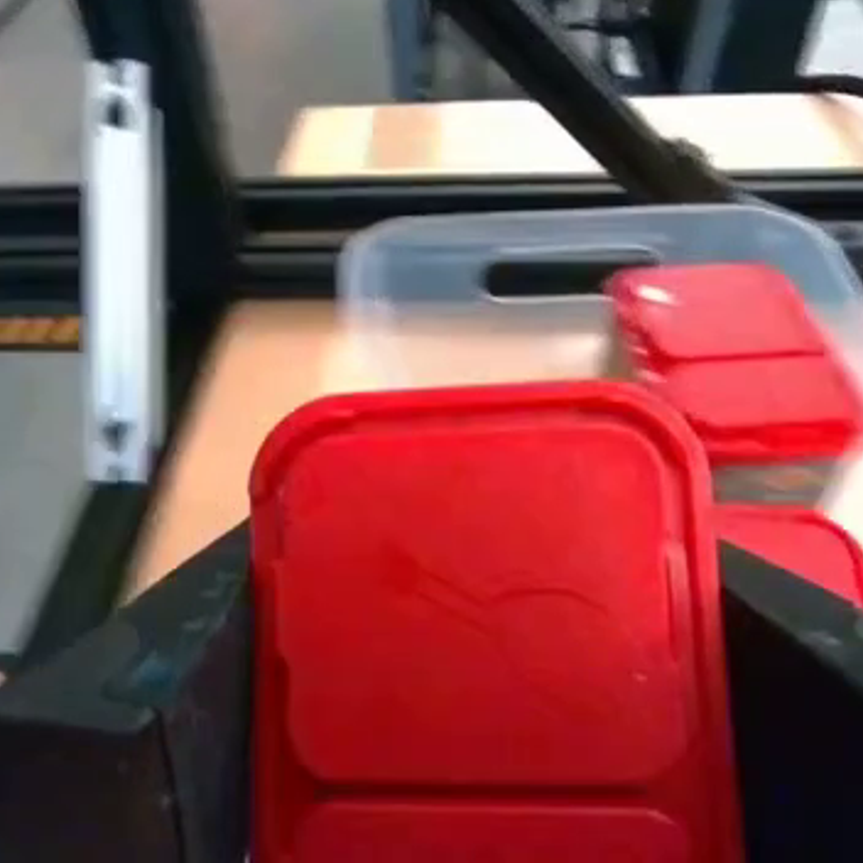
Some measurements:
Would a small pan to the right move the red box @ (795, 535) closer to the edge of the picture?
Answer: No
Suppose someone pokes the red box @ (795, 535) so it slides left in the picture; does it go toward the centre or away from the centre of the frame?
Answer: Toward the centre
